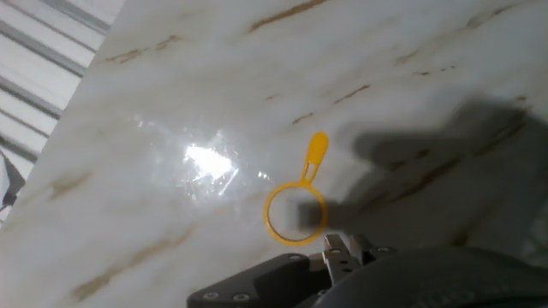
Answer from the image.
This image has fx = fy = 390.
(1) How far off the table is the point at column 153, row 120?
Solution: 0.0 cm
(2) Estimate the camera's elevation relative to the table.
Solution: 36.7 cm
